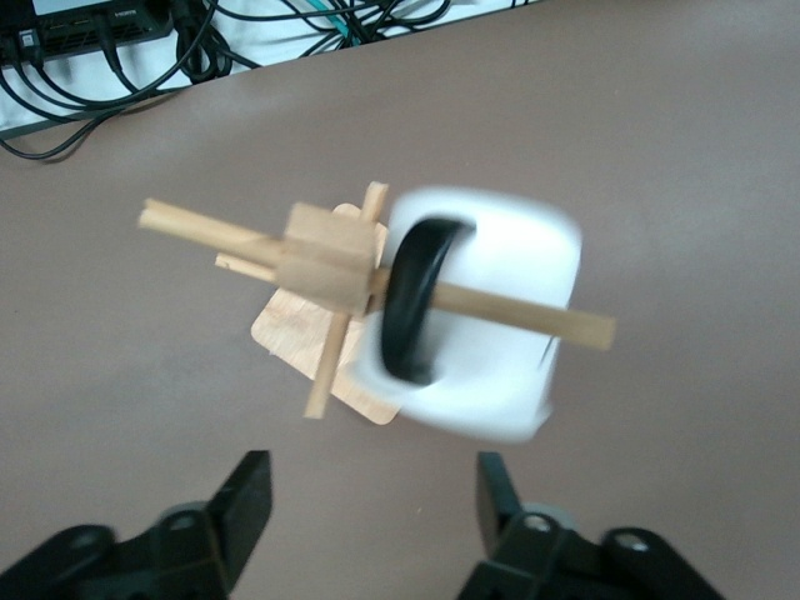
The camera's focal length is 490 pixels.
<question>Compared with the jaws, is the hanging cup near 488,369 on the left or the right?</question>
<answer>Right.</answer>
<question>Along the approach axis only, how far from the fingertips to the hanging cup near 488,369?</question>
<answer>Roughly 1.1 in.</answer>
